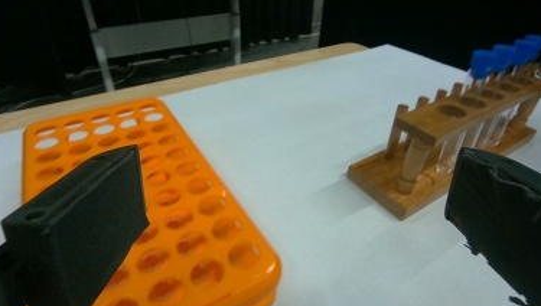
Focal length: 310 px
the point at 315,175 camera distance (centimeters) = 31.3
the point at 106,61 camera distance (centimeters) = 154.4
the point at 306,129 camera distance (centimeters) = 38.1
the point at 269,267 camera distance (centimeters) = 17.4
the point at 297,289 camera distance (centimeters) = 21.6
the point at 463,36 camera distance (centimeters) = 102.8
